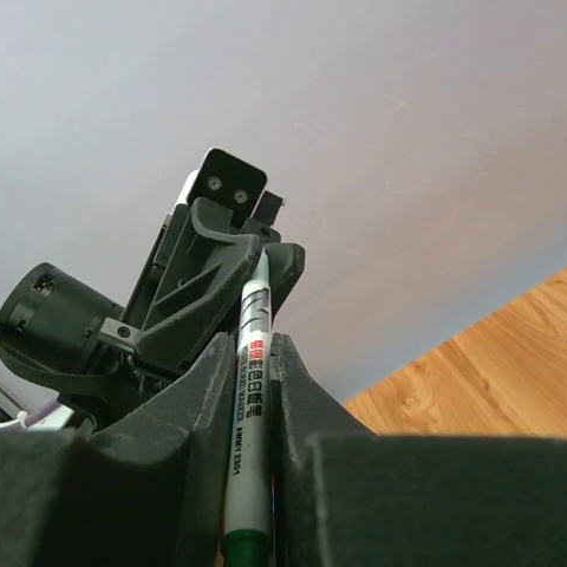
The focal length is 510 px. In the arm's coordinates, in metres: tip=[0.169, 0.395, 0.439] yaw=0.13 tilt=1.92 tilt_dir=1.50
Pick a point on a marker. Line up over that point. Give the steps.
Marker: at (247, 542)
Spot straight below the gripper: below the picture
Error right in the picture: about 0.004 m
Error up in the picture: about -0.068 m (as if seen from straight overhead; perspective puts the point's pixel above the landing spot)
Picture right, in the arm's axes = (cos(yaw), sin(yaw)) = (cos(0.13), sin(0.13)) = (0.992, 0.130)
Picture up, in the arm's axes = (-sin(yaw), cos(yaw)) = (-0.130, 0.992)
Move = error right * picture right + error up * picture up = 0.004 * (0.992, 0.130) + (-0.068) * (-0.130, 0.992) = (0.013, -0.067) m
Target = tip + move = (0.169, 0.395) + (0.013, -0.067) = (0.182, 0.328) m
Distance to move = sqrt(0.013^2 + (-0.067)^2) = 0.068 m
Lined up to begin with (within 0.02 m)? 0.068 >= 0.02, so no
